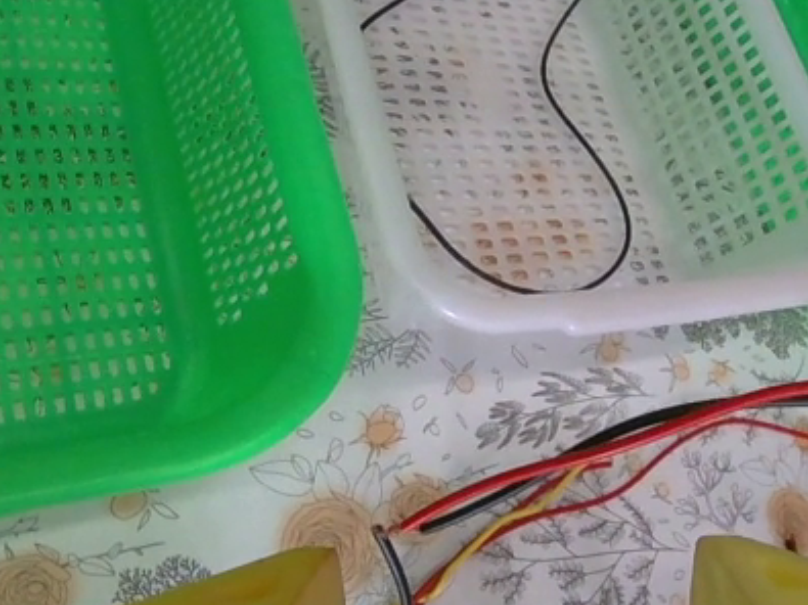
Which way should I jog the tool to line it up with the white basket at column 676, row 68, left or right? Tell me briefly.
Easy: right.
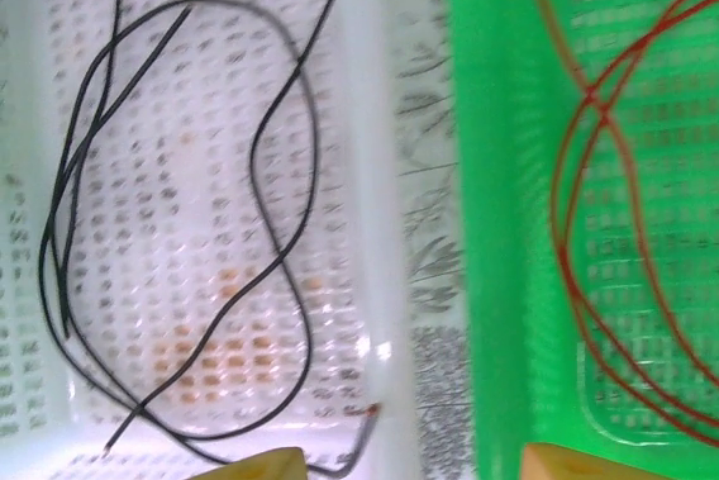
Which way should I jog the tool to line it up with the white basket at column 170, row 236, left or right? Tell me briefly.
Easy: left.
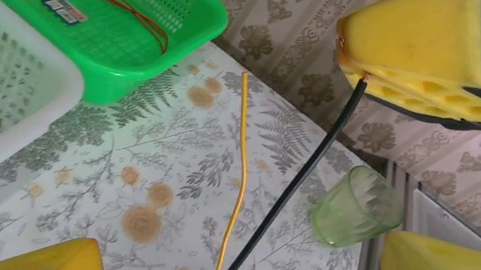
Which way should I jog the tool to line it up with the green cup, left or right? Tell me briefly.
Easy: right.
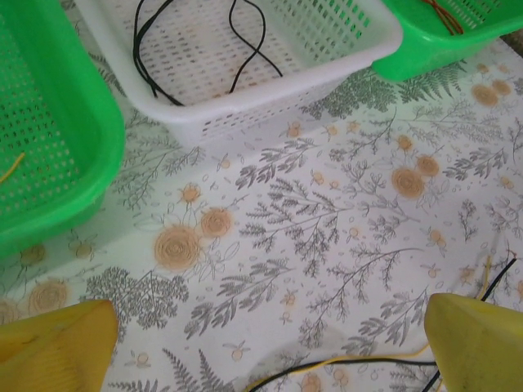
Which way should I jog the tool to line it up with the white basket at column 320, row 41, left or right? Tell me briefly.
Easy: right.
